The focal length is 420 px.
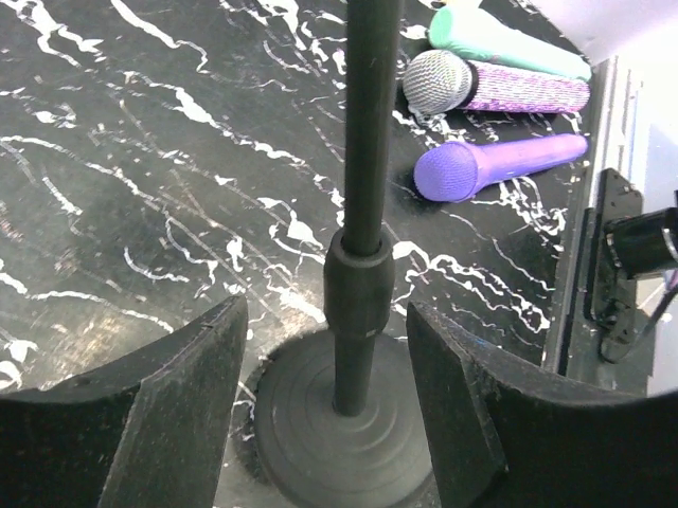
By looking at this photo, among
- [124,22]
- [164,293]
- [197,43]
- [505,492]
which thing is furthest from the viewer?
[197,43]

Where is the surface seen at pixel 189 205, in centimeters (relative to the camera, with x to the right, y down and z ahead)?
(-9.0, -3.3, 26.3)

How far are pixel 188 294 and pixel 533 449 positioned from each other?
223mm

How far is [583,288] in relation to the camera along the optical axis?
0.427 metres

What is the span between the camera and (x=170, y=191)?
260mm

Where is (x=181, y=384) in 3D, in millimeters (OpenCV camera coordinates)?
(-32, 27, 88)

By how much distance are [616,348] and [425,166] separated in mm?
288

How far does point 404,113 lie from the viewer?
14.36 inches

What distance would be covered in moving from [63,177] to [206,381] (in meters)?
0.194

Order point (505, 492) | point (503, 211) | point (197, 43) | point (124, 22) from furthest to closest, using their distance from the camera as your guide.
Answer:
point (503, 211) → point (197, 43) → point (124, 22) → point (505, 492)

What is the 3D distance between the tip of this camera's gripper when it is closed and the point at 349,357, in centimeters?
2.3

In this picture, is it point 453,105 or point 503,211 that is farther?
point 503,211

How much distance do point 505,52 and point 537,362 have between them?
11.74 inches

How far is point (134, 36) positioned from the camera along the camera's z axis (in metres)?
0.271

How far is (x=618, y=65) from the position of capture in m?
0.564

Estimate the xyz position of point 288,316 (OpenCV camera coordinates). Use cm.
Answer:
(-2.8, 4.0, 27.6)

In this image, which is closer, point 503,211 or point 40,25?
point 40,25

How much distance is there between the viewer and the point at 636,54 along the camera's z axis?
0.552 meters

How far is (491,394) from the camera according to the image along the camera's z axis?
75mm

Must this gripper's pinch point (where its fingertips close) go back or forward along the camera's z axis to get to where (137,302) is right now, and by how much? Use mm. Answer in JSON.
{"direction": "forward", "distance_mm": 88}

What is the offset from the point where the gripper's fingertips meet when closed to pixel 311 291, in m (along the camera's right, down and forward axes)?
(-0.011, 0.005, 0.138)

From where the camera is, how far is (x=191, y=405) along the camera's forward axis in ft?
0.306

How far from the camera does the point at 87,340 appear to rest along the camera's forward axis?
0.222m

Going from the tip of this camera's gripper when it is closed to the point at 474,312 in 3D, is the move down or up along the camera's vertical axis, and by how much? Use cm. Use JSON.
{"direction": "down", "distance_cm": 2.9}

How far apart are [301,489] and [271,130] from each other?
0.759 ft

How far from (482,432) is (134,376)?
0.220 ft

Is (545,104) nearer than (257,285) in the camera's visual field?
No
